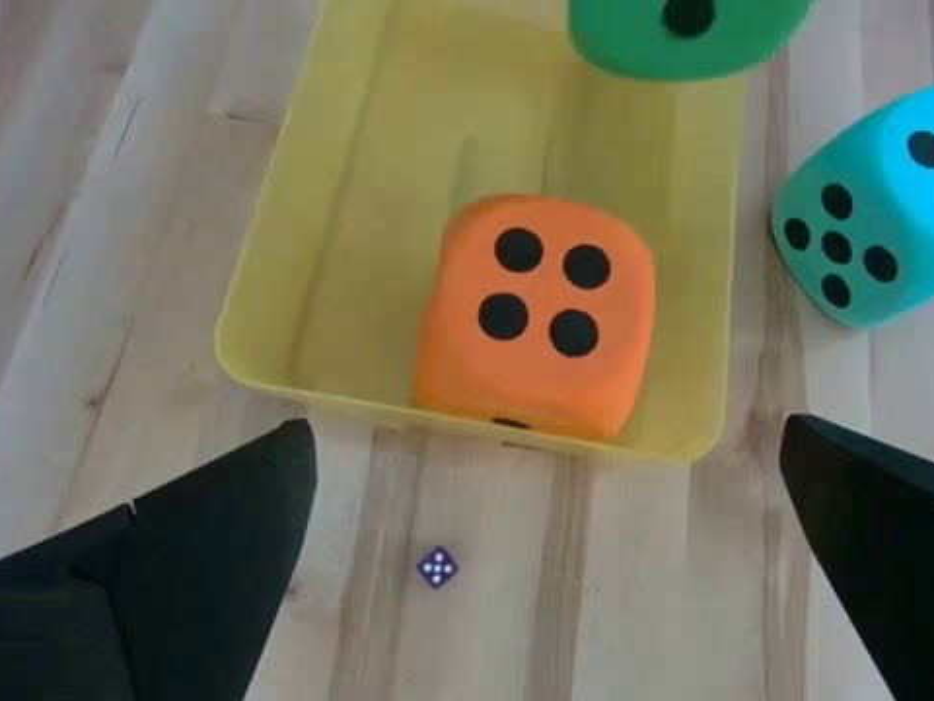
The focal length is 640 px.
Input: Suppose the robot spins its wrist half a turn around the camera's viewing axis. Would the orange die near (538, 318) then appear right or left of the teal die near (923, 197)?
Output: Right
Input: Which side of the teal die near (923, 197) do I nudge, right or left, so it ends up farther from the middle of the image?
Output: Left
Input: If you convert top-origin pixel y to y-up coordinates using y' = height - y, which has the larger y', the tiny purple die near (438, 565) or the teal die near (923, 197)?
Output: The teal die
Input: With image rows numbered from the top starting at zero, is the row number of the teal die near (923, 197) larger than that of the orange die near (538, 318)?
Output: No
